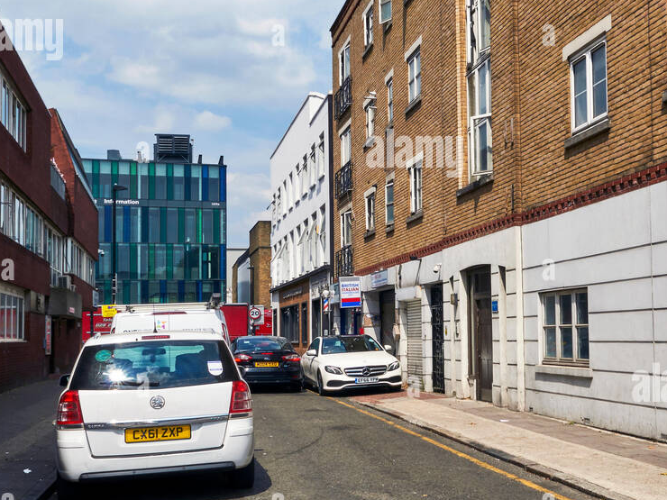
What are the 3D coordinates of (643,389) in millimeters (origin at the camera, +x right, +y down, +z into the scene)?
(4181, 1891, 13651)

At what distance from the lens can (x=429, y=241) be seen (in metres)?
25.8

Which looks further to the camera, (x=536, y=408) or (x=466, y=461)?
(x=536, y=408)

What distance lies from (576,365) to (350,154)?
72.6 ft

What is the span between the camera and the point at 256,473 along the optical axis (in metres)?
11.5

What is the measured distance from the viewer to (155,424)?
31.3 feet

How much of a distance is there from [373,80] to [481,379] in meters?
14.5

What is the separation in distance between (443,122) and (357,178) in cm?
1115

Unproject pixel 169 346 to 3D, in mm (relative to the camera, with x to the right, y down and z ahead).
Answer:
(-1571, 921, 10055)

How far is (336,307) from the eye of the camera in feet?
129

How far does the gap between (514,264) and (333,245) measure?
71.2 feet

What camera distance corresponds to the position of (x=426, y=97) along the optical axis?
2597 centimetres

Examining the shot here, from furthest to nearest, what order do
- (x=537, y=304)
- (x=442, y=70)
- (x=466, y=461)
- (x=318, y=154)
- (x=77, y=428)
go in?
(x=318, y=154)
(x=442, y=70)
(x=537, y=304)
(x=466, y=461)
(x=77, y=428)

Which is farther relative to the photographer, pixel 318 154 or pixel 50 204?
pixel 318 154

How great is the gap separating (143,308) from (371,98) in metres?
14.0

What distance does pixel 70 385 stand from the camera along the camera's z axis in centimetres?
963

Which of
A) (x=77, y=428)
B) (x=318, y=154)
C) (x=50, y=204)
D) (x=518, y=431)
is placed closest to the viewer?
(x=77, y=428)

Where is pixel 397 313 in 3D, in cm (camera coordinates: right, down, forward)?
(181, 176, 2869)

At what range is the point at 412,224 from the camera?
2769 centimetres

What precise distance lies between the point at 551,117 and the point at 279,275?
40799 millimetres

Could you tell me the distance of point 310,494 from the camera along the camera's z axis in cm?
997

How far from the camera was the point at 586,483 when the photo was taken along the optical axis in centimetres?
999

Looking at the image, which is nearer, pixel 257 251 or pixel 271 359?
pixel 271 359
